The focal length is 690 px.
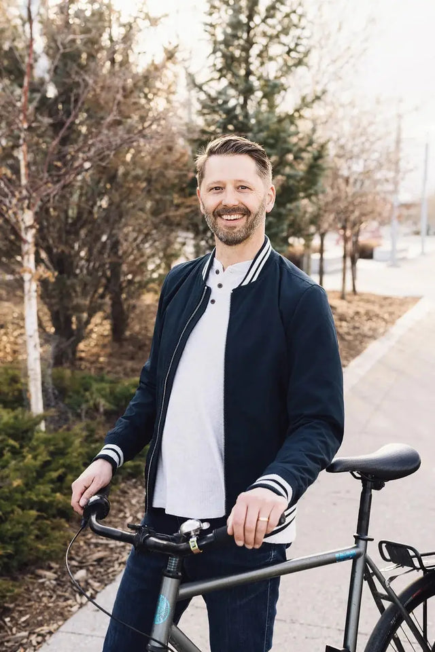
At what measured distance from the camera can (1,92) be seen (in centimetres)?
570

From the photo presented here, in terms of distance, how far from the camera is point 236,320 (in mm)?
1903

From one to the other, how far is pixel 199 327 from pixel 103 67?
17.2ft

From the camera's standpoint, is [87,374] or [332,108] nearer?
[87,374]

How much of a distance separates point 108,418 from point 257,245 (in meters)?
4.48

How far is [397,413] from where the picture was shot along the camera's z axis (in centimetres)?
702

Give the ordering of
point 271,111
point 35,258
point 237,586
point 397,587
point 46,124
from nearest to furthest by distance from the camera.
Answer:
1. point 237,586
2. point 397,587
3. point 46,124
4. point 35,258
5. point 271,111

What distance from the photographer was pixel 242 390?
186 cm

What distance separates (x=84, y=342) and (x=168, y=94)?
335cm

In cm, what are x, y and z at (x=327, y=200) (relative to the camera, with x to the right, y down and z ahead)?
(213, -244, 1346)

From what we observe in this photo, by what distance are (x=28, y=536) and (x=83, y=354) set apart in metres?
5.21

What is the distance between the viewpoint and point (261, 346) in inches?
73.2

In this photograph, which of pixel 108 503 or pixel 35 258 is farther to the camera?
pixel 35 258

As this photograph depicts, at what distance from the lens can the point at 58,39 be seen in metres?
5.47

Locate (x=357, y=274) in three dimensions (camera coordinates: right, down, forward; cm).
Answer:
(480, -178, 2373)

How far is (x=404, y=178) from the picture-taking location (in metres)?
16.7

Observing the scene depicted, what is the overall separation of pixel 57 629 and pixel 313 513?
6.48 feet

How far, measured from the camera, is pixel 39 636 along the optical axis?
3291mm

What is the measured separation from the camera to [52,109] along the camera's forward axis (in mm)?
7344

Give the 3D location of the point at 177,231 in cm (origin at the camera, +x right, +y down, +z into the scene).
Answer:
(-51, -121, 888)

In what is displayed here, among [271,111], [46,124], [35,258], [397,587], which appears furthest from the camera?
[271,111]

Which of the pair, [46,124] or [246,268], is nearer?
[246,268]

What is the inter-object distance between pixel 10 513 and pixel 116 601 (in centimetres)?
209
